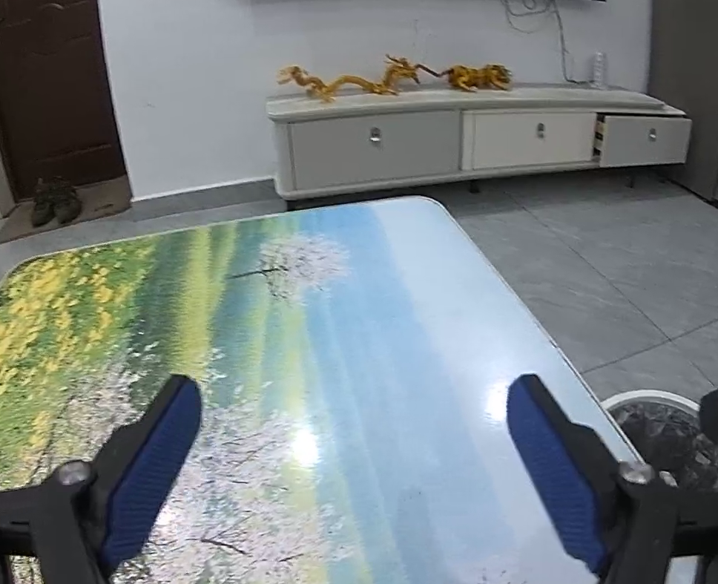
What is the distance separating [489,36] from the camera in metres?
1.561

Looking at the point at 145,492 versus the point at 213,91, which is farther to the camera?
the point at 213,91

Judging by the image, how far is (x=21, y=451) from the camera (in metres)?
0.262

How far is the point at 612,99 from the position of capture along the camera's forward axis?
1.547m

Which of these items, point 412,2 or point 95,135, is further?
point 95,135

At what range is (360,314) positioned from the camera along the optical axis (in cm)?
39.2

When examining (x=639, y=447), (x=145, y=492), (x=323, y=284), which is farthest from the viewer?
(x=639, y=447)

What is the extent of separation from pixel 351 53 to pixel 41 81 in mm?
1682

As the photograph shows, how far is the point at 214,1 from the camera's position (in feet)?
4.301

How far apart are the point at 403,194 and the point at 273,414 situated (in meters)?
1.487

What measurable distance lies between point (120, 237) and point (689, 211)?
7.788 feet

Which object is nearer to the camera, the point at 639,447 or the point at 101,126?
the point at 639,447

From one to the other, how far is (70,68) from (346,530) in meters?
2.482

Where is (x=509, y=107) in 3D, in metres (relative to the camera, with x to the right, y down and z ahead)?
(0.538, -0.641, 1.453)

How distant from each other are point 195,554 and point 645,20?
250.7 centimetres

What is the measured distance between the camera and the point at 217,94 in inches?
59.40

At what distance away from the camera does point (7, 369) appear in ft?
1.105

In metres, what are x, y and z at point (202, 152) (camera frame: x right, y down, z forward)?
(-0.603, -0.529, 1.623)

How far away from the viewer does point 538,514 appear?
226mm

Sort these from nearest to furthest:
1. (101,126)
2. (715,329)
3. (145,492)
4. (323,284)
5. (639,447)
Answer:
1. (145,492)
2. (323,284)
3. (639,447)
4. (715,329)
5. (101,126)

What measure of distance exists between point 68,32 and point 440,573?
100.70 inches

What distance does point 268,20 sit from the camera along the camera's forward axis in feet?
4.563

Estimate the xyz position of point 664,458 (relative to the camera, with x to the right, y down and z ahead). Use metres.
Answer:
(0.425, 0.243, 0.504)
